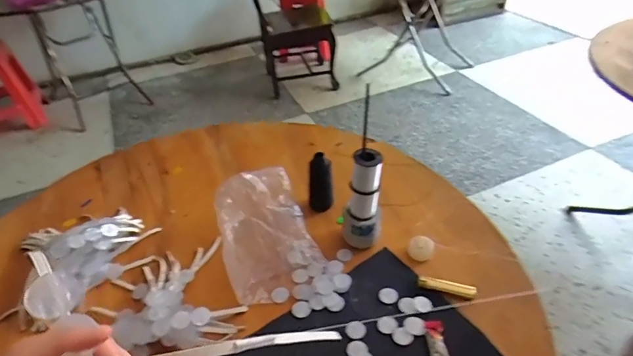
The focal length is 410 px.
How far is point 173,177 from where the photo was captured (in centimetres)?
83.7

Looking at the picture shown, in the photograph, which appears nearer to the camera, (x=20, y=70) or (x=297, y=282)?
(x=297, y=282)

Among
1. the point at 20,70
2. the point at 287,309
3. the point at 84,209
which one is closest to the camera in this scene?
the point at 287,309

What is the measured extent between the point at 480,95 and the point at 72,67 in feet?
7.354

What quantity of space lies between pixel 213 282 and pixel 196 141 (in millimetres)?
397

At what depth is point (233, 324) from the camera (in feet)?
1.875

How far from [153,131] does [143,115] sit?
230mm

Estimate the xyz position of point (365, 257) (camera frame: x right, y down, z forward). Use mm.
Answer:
(80, 131, 664)

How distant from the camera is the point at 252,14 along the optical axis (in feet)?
7.409

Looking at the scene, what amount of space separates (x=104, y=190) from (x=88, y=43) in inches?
72.47

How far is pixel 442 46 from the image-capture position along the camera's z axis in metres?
2.380

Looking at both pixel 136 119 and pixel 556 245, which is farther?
pixel 136 119

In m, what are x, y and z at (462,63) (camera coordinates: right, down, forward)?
(0.885, -0.694, 2.459)

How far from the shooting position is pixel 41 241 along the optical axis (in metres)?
0.678

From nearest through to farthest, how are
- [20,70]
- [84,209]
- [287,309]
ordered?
1. [287,309]
2. [84,209]
3. [20,70]

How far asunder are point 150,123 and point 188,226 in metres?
1.629

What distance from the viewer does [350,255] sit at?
0.668 metres

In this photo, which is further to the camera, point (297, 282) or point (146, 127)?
point (146, 127)

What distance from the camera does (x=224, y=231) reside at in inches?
25.32

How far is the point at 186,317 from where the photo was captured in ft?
1.818

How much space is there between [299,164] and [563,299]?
3.684 feet

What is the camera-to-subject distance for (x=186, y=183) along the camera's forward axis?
820 millimetres

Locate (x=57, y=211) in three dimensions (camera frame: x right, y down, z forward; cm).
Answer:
(-48.9, 6.4, 76.6)
